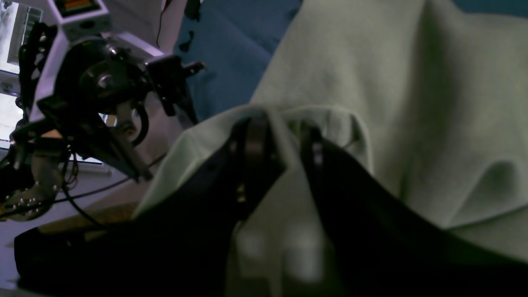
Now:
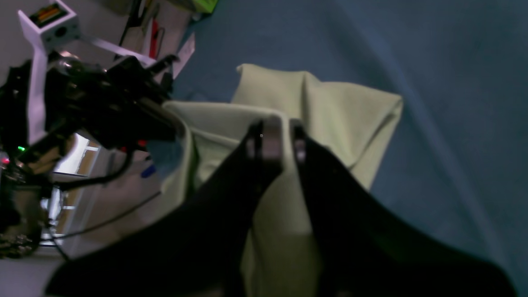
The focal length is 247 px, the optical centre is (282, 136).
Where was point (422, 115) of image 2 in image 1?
out of view
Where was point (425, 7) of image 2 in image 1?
out of view
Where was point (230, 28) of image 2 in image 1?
out of view
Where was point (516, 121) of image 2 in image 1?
out of view
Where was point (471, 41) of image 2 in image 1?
out of view
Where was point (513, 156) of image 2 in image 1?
out of view
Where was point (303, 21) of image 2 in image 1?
out of view
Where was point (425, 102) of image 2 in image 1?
out of view
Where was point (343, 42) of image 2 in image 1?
out of view
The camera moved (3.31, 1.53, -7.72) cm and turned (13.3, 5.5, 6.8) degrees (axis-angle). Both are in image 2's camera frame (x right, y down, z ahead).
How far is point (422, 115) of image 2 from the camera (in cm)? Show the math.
In image 1: out of view, so can't triangulate
Estimated depth ≈ 13.8 cm
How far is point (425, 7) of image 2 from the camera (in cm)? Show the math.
In image 1: out of view, so can't triangulate
Estimated depth ≈ 15.1 cm
